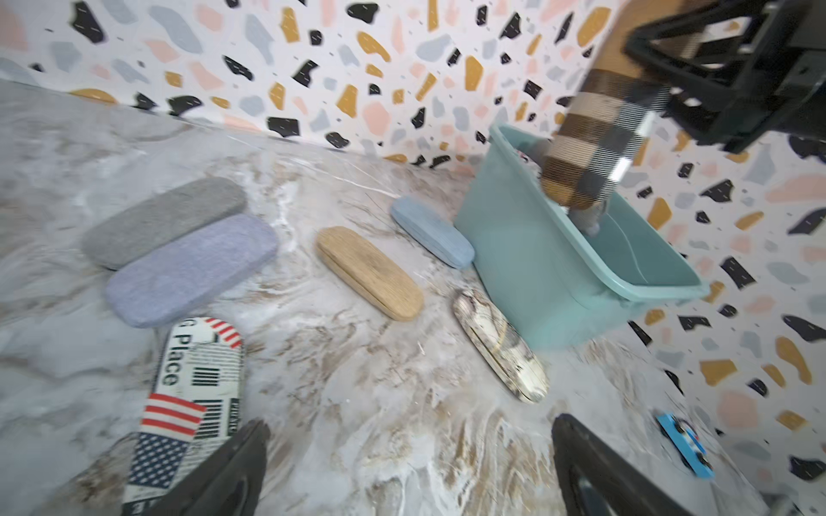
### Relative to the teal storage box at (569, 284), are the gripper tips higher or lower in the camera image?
Lower.

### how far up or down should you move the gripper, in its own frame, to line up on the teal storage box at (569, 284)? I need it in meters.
0.078 meters down.

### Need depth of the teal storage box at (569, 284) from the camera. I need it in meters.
0.334 meters.

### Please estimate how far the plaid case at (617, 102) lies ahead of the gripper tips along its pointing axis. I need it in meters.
0.181 meters.

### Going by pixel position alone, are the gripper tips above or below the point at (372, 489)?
Above.

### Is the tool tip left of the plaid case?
Yes.

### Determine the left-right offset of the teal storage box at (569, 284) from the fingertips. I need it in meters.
0.186 meters right.

